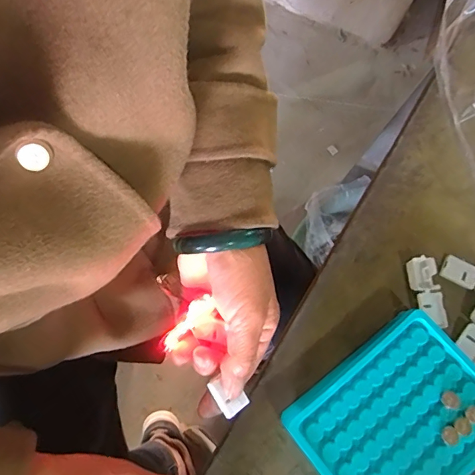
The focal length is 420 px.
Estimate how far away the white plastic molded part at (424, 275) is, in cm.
32.6
